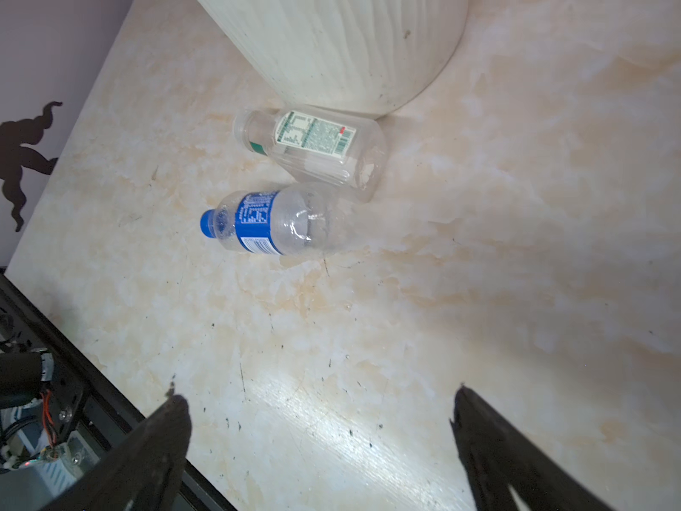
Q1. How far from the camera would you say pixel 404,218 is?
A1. 26.0 centimeters

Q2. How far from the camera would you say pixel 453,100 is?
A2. 26.6 centimeters

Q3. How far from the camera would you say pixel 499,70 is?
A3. 25.8 centimeters

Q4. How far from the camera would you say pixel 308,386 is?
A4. 25.7 centimeters

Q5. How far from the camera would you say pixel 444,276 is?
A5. 23.9 centimeters

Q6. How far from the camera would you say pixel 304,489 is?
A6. 24.2 centimeters

